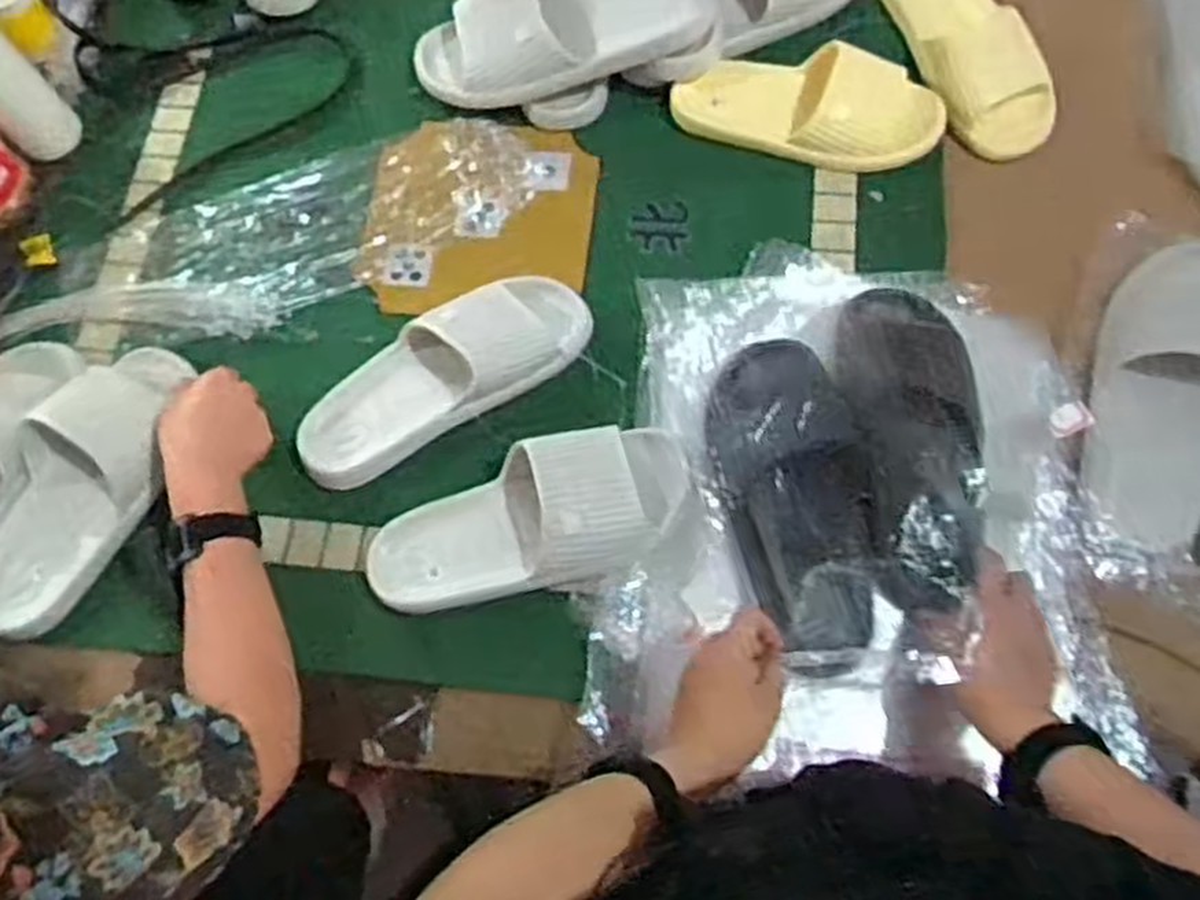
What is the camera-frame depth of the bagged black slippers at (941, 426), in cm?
76.5
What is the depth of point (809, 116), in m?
0.906
